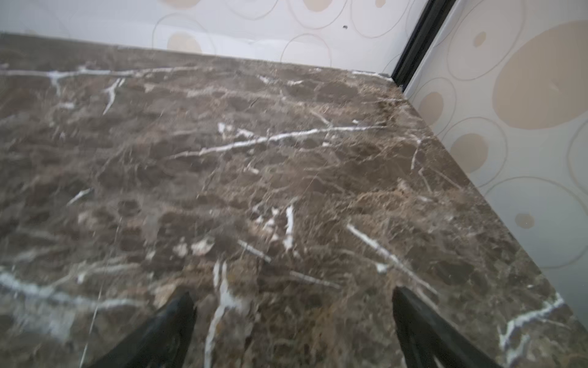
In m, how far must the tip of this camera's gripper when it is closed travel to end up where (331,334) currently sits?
0.067

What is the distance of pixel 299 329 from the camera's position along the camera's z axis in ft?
0.451

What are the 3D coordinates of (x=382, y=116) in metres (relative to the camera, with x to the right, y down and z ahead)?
(0.136, -0.094, 0.312)

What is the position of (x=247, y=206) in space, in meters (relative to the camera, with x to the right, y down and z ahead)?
(-0.041, 0.019, 0.187)

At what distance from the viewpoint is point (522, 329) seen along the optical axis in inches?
6.28

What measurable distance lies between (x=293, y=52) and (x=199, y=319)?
0.414 meters

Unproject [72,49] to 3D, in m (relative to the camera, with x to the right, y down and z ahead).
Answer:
(-0.311, -0.176, 0.289)

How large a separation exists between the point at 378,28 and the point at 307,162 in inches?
12.73

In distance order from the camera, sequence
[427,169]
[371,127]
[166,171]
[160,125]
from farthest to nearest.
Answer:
[371,127] > [427,169] > [160,125] > [166,171]

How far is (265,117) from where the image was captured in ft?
0.877

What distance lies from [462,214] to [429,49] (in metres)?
0.331

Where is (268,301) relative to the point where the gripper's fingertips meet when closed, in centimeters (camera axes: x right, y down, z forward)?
(-1.7, 2.6, 4.9)

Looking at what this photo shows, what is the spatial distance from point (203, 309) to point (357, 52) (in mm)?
459

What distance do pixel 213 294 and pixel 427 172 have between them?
0.260 metres

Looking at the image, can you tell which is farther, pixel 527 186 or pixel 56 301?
pixel 527 186

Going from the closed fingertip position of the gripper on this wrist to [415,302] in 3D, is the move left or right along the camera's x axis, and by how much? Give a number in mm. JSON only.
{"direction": "right", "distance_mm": 48}

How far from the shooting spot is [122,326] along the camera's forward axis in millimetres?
124

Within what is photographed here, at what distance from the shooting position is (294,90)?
12.52 inches

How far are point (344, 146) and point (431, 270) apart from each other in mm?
149

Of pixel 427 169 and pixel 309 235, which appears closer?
pixel 309 235

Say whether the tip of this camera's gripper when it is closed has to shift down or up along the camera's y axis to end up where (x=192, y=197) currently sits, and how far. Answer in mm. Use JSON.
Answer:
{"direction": "up", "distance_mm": 40}

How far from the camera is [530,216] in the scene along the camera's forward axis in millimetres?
242

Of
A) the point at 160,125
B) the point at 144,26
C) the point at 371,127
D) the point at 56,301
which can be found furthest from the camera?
the point at 144,26

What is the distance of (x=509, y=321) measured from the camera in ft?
0.531

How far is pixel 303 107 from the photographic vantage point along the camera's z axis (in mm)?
294

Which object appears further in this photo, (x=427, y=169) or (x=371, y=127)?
(x=371, y=127)

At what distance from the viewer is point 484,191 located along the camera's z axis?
293mm
